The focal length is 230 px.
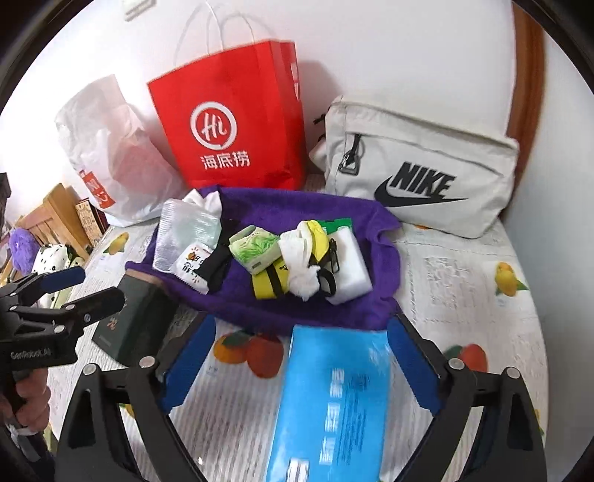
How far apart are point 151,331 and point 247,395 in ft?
0.46

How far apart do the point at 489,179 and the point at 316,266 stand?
29.5 cm

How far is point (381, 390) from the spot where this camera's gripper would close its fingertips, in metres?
0.10

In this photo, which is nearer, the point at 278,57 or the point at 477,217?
the point at 278,57

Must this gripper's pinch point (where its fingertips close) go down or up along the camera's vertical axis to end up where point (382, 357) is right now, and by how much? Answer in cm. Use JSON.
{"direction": "down", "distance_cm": 4.9}

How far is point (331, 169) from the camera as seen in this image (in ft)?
1.12

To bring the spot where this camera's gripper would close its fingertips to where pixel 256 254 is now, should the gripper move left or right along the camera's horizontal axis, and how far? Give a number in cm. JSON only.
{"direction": "left", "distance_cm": 5.4}

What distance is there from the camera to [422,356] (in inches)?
2.84

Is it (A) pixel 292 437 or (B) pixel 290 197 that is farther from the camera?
(B) pixel 290 197

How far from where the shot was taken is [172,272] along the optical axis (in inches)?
11.21

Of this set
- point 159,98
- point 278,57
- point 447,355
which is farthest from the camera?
point 159,98

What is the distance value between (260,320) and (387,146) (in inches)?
11.02

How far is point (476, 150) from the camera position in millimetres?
239

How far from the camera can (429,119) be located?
24.5 cm

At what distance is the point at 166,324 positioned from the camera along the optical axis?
25.2 cm

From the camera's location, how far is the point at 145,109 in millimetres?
363

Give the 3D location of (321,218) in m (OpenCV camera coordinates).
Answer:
(0.031, -0.053, 0.353)

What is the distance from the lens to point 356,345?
174 mm

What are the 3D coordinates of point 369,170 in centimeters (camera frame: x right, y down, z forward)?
(9.8, -11.8, 30.5)

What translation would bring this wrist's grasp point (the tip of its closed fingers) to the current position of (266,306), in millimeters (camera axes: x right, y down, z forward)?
(-42, 27, 129)

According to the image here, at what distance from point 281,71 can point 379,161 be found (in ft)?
0.63

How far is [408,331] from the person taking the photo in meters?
0.09

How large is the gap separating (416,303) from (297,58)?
1.454ft

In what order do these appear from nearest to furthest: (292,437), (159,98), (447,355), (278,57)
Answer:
(292,437) → (447,355) → (278,57) → (159,98)

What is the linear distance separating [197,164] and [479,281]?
1.646 ft

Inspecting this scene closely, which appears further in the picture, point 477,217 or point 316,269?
point 477,217

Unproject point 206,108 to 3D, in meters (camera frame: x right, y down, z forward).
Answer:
(-0.144, -0.218, 0.274)
